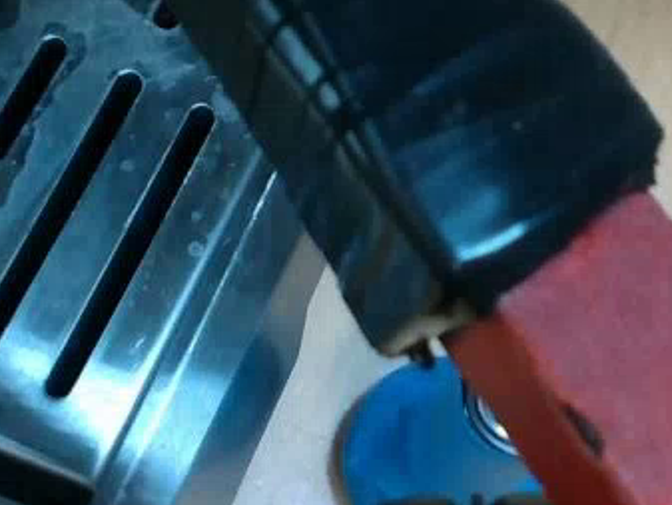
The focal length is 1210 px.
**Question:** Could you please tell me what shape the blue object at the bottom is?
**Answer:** The blue object appears to be round, though part of it is hidden.

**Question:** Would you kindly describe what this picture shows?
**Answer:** It shows a blurry close-up of a shiny metal surface with long slots on the left, a glossy black object joined to a red part on the right, and a blue object partly hidden below.

**Question:** What depth would a depth sensor at the camera report for the spot at (320, 90)?
**Answer:** 101 millimetres

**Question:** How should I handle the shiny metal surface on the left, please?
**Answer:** Please hold it gently by its outer edges and avoid scraping it, as the shiny surface could scratch.

**Question:** How much distance separates the camera from the drip tray at (34, 204)?
**Answer:** 239 millimetres

**Question:** Range to the spot at (453, 104)?
**Answer:** 100 millimetres

**Question:** Along the viewing direction, how far away is the spot at (453, 62)?
**Answer:** 102 millimetres

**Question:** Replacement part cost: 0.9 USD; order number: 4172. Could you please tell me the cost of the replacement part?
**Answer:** 0.9 USD

